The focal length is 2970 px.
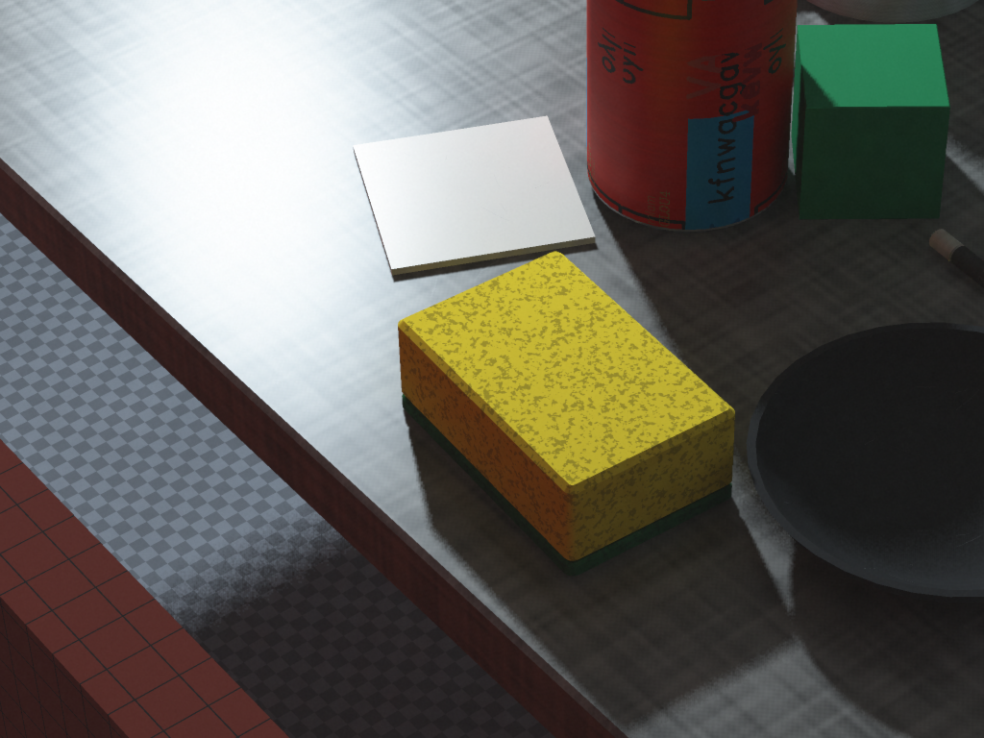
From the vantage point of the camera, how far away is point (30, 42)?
3.858 feet

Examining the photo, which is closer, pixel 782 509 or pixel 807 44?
pixel 782 509

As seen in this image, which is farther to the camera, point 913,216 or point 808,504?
point 913,216

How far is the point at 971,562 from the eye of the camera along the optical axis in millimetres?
944

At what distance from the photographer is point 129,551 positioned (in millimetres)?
2046

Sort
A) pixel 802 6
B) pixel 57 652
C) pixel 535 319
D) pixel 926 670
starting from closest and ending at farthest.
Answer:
pixel 57 652 → pixel 926 670 → pixel 535 319 → pixel 802 6

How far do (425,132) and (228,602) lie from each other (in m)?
0.928

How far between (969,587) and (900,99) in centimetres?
20.2

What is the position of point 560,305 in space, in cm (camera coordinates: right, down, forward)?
(2.3, -2.1, 98.8)

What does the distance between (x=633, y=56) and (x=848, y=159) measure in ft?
0.301

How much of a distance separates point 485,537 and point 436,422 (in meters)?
0.048

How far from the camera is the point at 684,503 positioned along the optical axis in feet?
3.147

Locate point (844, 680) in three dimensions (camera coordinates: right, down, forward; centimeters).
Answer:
(10.8, 9.6, 91.3)

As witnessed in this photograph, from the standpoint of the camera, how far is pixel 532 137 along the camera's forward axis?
3.666 ft

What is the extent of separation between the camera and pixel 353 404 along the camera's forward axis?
1.013 metres

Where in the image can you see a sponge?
(566, 411)

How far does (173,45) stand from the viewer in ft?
3.846

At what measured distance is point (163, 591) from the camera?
6.616 ft
